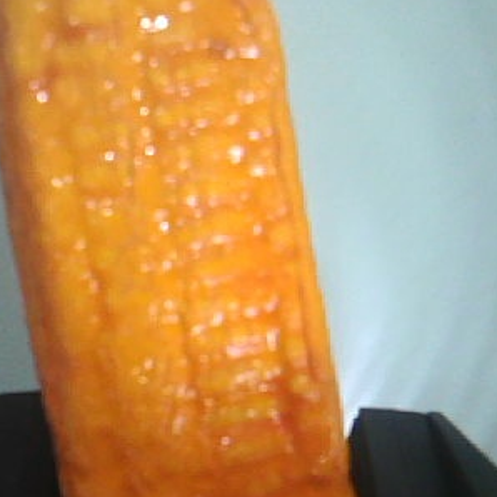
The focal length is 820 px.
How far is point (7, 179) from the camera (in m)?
0.087
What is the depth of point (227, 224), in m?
0.087
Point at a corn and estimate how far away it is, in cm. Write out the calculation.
Pixel: (125, 40)
Edge pixels: (28, 315), (313, 262)
Size in pixels = √((313 - 28)² + (315 - 262)²) = 290 px
Physical size ≈ 3.2 cm
Depth = focal length × physical size / size in pixels = 820 × 3.2 / 290 = 9.0 cm
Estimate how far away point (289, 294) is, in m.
0.089
